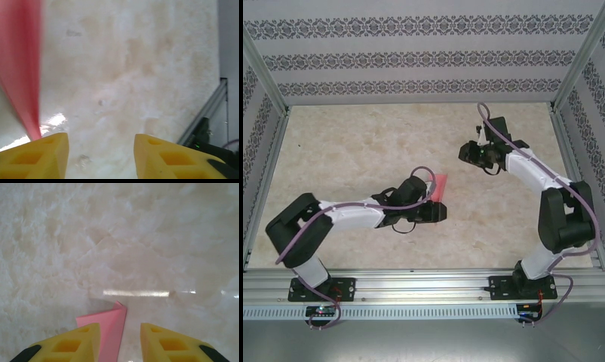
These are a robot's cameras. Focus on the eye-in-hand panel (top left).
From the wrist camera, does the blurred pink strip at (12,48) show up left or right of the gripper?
left
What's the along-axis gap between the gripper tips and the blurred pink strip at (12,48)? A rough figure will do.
0.04 metres
